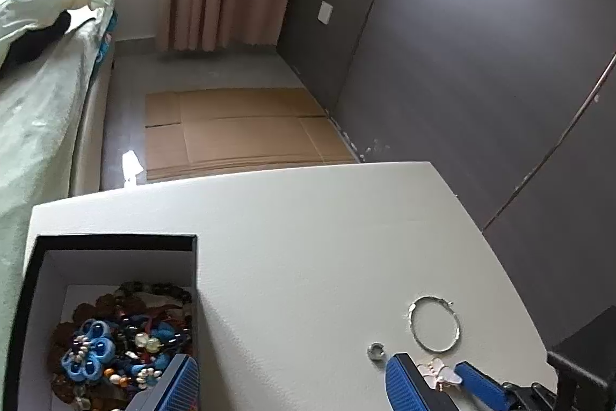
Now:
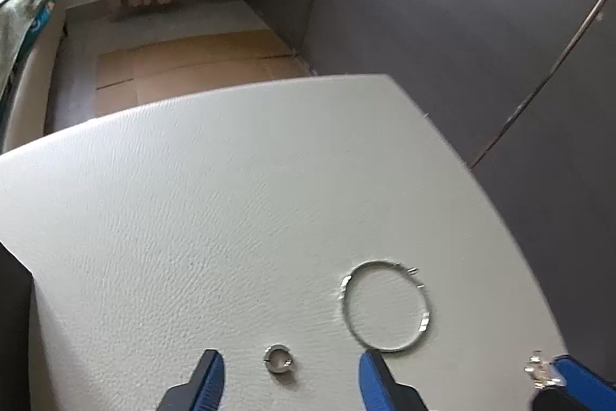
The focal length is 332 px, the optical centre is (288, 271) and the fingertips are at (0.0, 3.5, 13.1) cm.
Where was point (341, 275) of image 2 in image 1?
[409, 303]
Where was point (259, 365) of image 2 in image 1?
[364, 355]
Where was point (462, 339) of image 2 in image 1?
[480, 348]
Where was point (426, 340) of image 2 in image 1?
[458, 347]
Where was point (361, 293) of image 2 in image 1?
[421, 316]
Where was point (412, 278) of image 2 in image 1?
[450, 308]
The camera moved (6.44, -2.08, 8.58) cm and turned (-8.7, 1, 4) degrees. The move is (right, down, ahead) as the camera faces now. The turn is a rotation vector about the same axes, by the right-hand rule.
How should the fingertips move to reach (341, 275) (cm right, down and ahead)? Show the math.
Same point in image 1: (409, 303)
Lens distortion: too large to triangulate
Estimated depth ≈ 16.6 cm
Right of the camera = (x - centre x) × depth / focal length = (341 - 288) × 16.6 / 332 = 2.7 cm
Down from the camera = (y - centre y) × depth / focal length = (275 - 271) × 16.6 / 332 = 0.2 cm
From the fingertips = (right, down, depth) - fingertips = (2.7, 0.2, 16.6) - (0.0, 3.5, 13.1) = (2.7, -3.3, 3.5) cm
Is that point where the fingertips would close? no
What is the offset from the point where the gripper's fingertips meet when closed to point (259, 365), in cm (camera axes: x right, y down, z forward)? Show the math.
Same point in image 1: (364, 355)
Lens distortion: small
With the camera's turn undone = (364, 355) rotated by (8.7, -1, -4) degrees = (360, 298)
Shift in x = 360 - 259 = 101 px
Pixels from centre = 360 - 288 = 72 px
Depth = (focal length × move right - pixels from centre × move ahead) / shift = (332 × 6.44 - 72 × 8.58) / 101 = (2138.08 - 617.76) / 101 = 1520.32 / 101 = 15.1 cm
Right of the camera ≈ -1.4 cm
Down from the camera ≈ 4.4 cm
From the fingertips = (right, down, depth) - fingertips = (-1.4, 4.4, 15.1) - (0.0, 3.5, 13.1) = (-1.4, 0.9, 2.0) cm
Is that point where the fingertips would close? no
